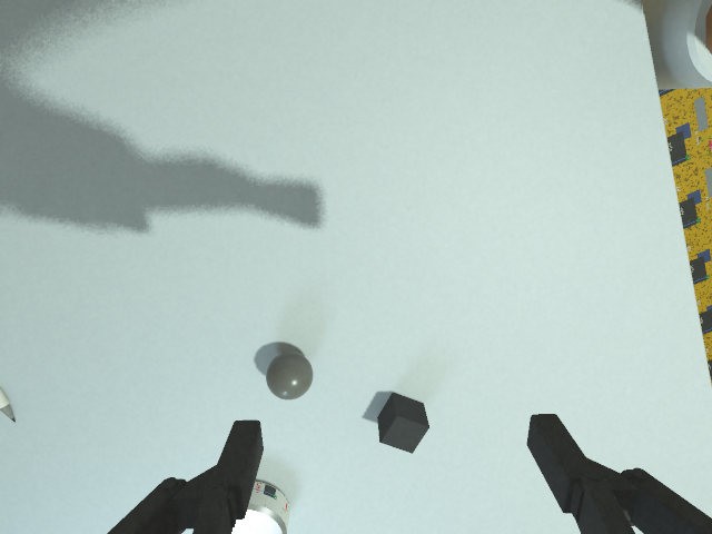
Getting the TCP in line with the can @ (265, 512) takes 108 mm to the left and 261 mm down.
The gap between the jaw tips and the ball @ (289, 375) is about 207 mm.
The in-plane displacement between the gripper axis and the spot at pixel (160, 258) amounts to 183 mm to the left and 7 mm up.
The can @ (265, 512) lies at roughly 426 mm from the camera.
